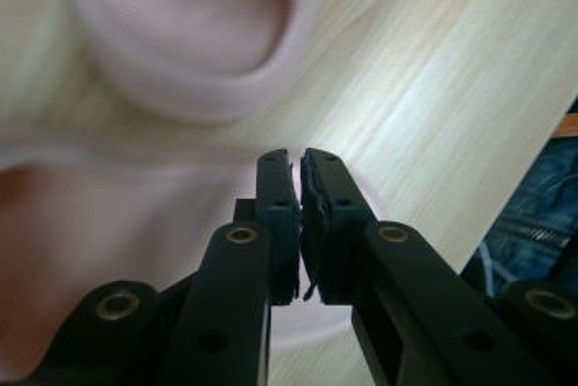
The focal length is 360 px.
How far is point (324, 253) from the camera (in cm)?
8.5
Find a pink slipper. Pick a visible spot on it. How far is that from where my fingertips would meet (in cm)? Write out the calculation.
Where the fingertips would meet: pixel (304, 195), depth ~ 11.2 cm
Pink slipper: pixel (199, 51), depth ~ 17.0 cm
Ahead = object depth - fingertip depth = 17.0 - 11.2 = 5.8 cm
Right of the fingertips ~ -4.5 cm
Down from the fingertips ~ -6.8 cm
Distance = sqrt(ahead**2 + right**2 + down**2) = sqrt(5.8**2 + (-4.5)**2 + (-6.8)**2) = 10.0 cm
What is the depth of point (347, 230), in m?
0.08
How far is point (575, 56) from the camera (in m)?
0.20
